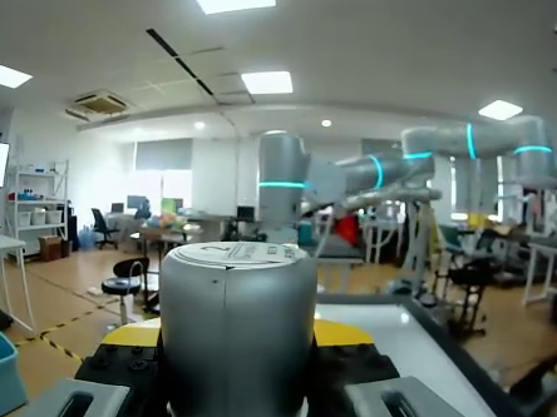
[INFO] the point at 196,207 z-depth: 491.3 centimetres
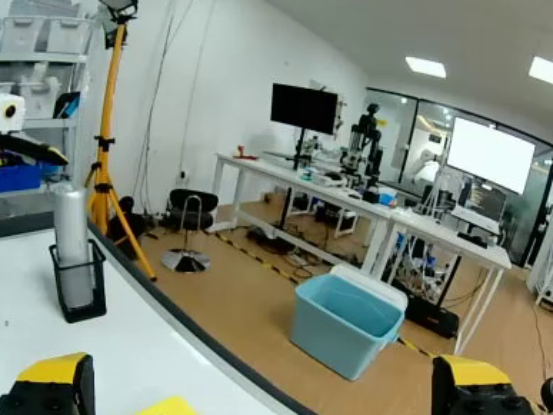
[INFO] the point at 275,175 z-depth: 221.0 centimetres
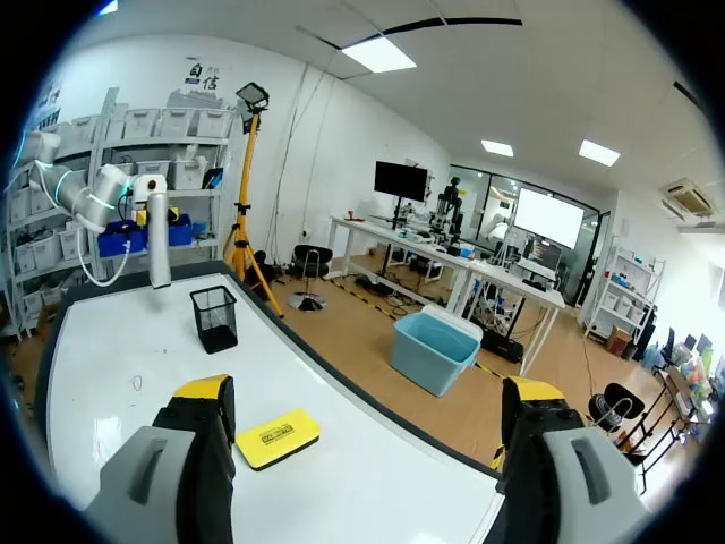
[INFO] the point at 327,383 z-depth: 37.6 centimetres
